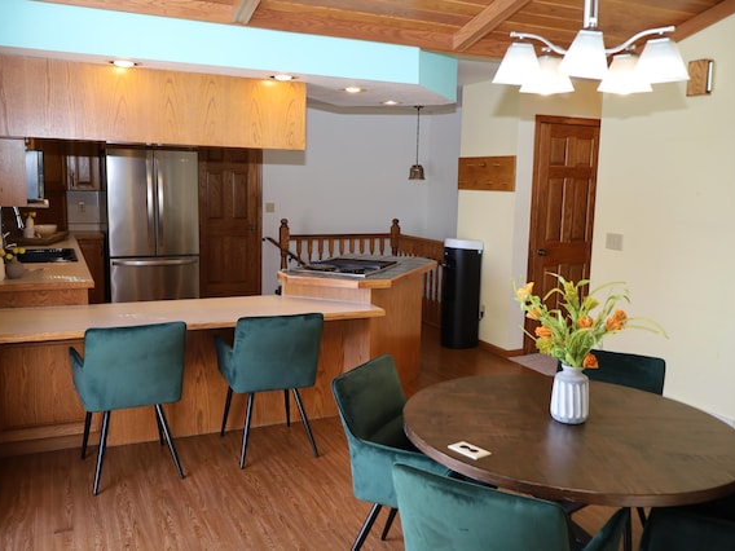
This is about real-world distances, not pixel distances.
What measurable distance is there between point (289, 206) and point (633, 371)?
558cm

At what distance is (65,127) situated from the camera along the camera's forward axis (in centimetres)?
348

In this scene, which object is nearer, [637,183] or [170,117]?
[170,117]

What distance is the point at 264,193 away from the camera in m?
7.86

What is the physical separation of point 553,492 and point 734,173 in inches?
113

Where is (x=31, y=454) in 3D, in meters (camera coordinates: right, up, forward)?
(-1.85, -0.99, 3.73)

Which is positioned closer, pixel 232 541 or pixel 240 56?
pixel 232 541

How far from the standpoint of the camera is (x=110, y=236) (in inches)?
264

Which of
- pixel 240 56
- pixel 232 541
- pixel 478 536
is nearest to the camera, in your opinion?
pixel 478 536

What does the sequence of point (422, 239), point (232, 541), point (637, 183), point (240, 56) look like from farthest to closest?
point (422, 239) > point (637, 183) > point (240, 56) > point (232, 541)

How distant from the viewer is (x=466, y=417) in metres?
2.38

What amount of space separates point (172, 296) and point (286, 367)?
12.7ft

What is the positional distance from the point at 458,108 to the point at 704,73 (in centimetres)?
425

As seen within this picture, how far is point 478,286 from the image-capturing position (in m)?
6.19

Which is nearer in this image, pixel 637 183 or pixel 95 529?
pixel 95 529

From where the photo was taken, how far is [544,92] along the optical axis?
253 centimetres

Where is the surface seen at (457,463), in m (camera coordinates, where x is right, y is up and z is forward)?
(0.27, -0.56, 2.00)

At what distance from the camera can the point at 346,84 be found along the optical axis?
157 inches

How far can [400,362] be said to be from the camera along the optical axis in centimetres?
495

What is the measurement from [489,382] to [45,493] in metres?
2.22

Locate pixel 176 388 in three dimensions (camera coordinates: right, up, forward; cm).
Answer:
(-95, -56, 335)

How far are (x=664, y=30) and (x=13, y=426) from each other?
11.9ft

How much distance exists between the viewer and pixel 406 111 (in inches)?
333
